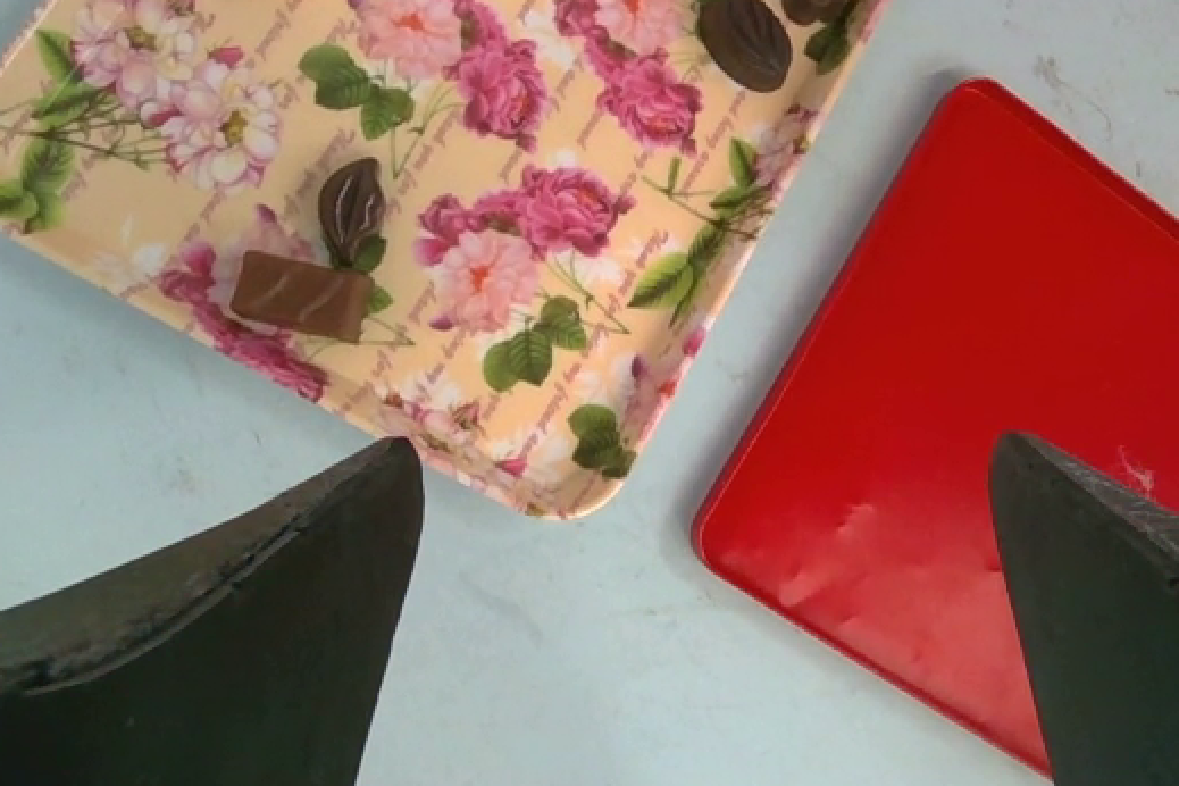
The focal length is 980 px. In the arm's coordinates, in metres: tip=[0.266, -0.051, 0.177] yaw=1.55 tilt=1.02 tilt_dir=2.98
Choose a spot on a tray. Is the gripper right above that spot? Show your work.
Tray: pixel (92, 130)
Spot straight below the gripper: (595, 455)
Error right in the image ≈ -0.151 m
Error up in the image ≈ 0.096 m
Image right, in the arm's axes = (cos(yaw), sin(yaw)) = (cos(1.55), sin(1.55)) = (0.021, 1.000)
Image up, in the arm's axes = (-sin(yaw), cos(yaw)) = (-1.000, 0.021)
Move = error right × image right + error up × image up = -0.151 × (0.021, 1.000) + 0.096 × (-1.000, 0.021) = (-0.099, -0.149) m
New position = tip + move = (0.266, -0.051) + (-0.099, -0.149) = (0.167, -0.200) m
Length of the move = √((-0.099)² + (-0.149)²) = 0.179 m
Lined up (within 0.02 m)? 0.179 ≥ 0.02, so no
